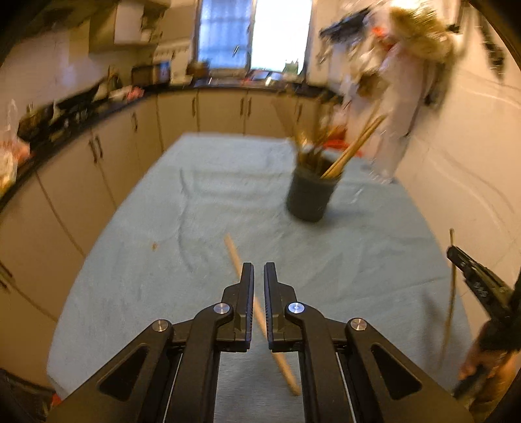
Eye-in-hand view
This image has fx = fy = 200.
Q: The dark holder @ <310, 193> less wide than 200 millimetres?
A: Yep.
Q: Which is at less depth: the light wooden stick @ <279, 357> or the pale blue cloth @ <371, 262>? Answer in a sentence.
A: Of the light wooden stick @ <279, 357> and the pale blue cloth @ <371, 262>, the shallower in depth is the light wooden stick.
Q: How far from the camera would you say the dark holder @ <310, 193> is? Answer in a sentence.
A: The z-distance from the camera to the dark holder @ <310, 193> is 303 millimetres.
